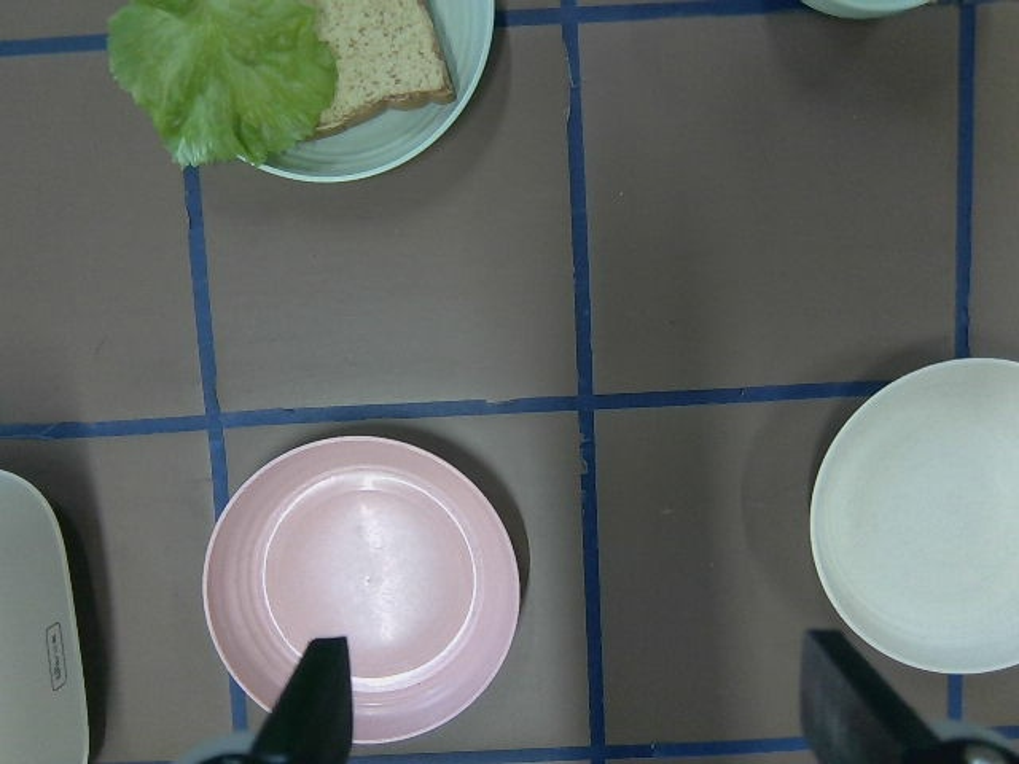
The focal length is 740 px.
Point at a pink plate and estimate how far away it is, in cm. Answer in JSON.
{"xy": [362, 588], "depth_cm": 49.5}
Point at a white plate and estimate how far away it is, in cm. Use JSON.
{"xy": [932, 510], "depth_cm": 48.2}
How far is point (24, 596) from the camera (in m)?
0.44
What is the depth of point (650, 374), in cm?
48.2
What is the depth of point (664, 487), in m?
0.49
